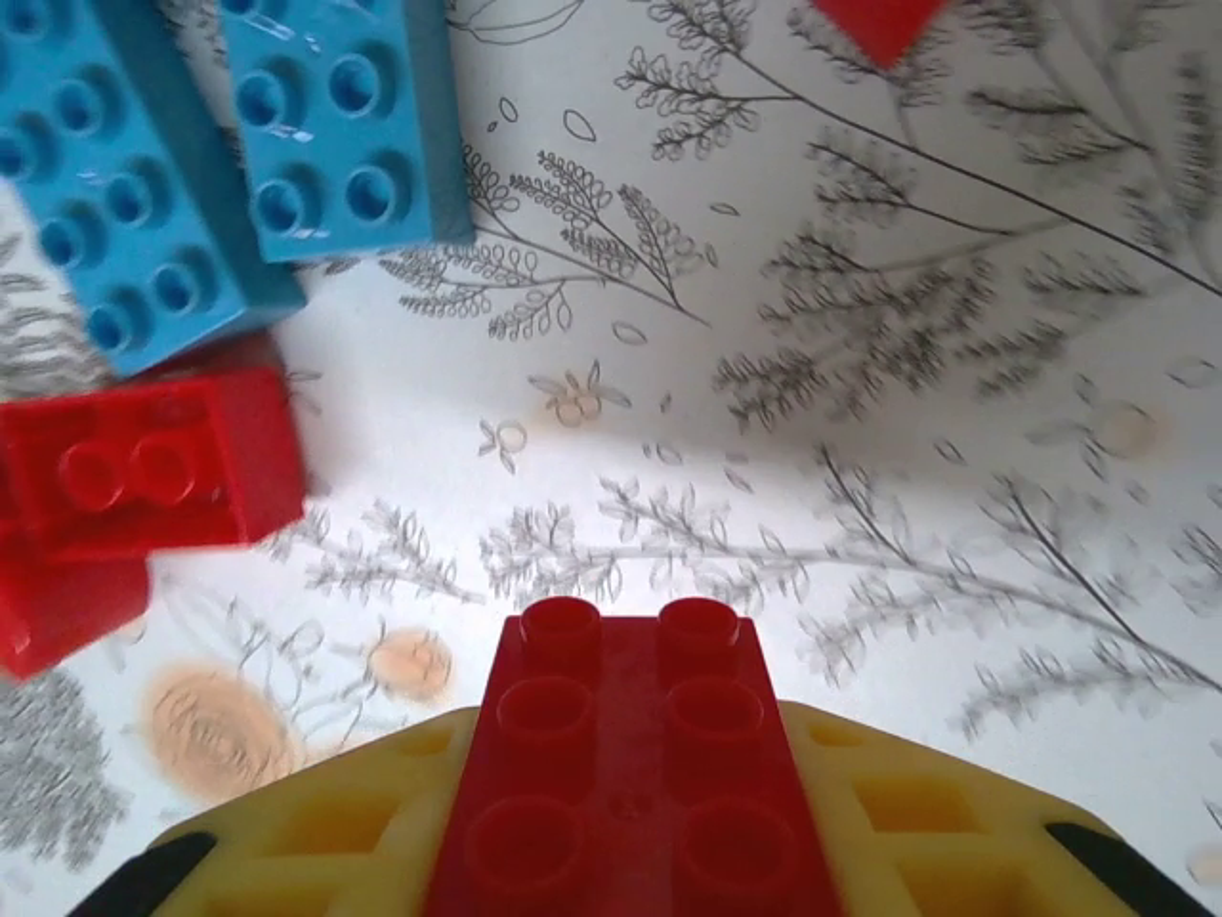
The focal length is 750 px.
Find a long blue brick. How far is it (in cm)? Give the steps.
Pixel: (125, 172)
Edges: (32, 215), (212, 123)
Span in pixels = √((212 − 32)² + (215 − 123)²) = 202 px
Real span ≈ 3.5 cm
Distance from the camera = focal length × real span / span in pixels = 750 × 3.5 / 202 = 13.0 cm
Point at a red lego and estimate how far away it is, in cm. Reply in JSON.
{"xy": [631, 788], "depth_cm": 6.5}
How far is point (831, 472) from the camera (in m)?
0.14
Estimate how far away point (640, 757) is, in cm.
6.9
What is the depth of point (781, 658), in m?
0.15
